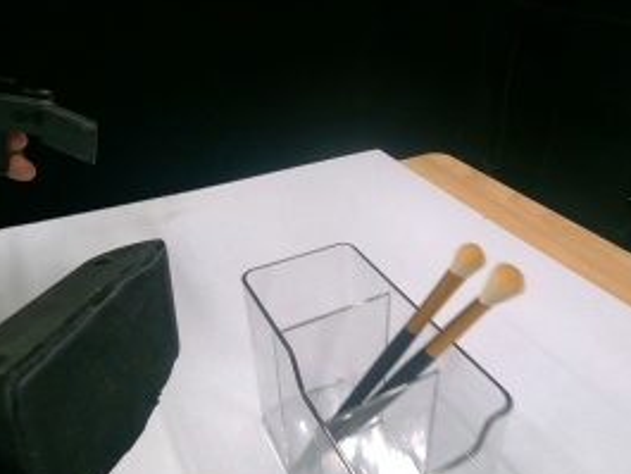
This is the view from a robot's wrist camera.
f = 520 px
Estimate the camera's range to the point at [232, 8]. Maybe 96.0 cm.
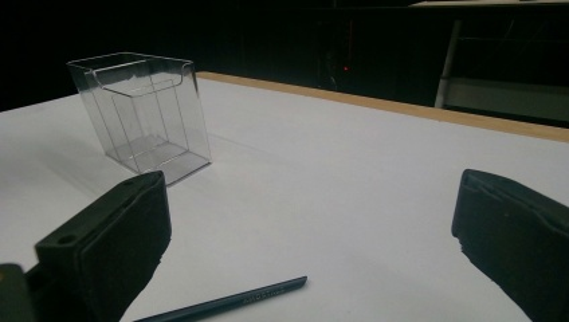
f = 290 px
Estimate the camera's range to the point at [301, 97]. Maybe 47.7 cm.
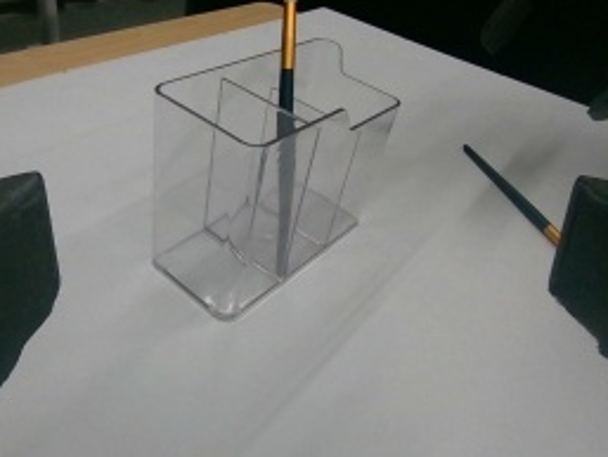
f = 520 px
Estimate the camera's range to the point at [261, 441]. Maybe 21.0 cm.
